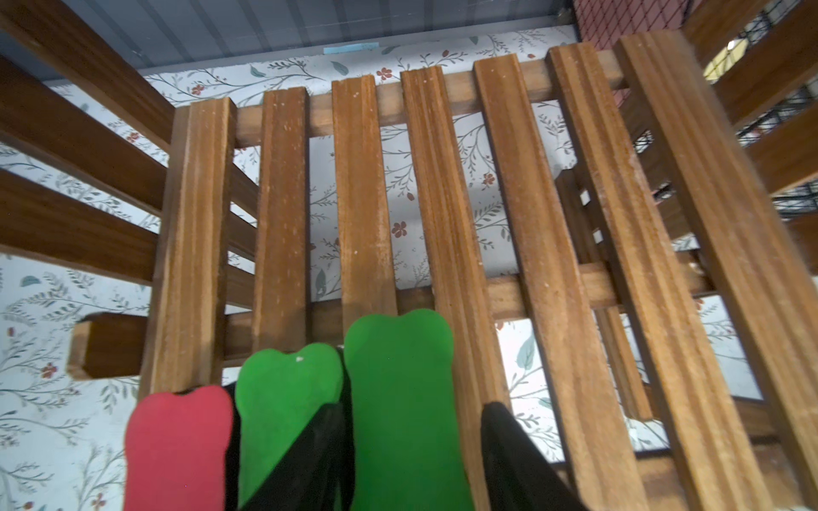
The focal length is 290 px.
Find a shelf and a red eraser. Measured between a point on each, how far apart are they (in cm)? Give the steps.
Shelf: at (437, 199), depth ≈ 13.5 cm
Red eraser: at (177, 441), depth ≈ 9.4 cm
Gap in the image plane ≈ 12.1 cm
Depth gap = 13.5 - 9.4 = 4.1 cm
Total distance = √(gap in the image plane² + depth gap²) = √(12.1² + 4.1²) = 12.8 cm
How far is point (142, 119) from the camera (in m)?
0.143
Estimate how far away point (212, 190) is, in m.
0.144
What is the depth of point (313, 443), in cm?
7.4
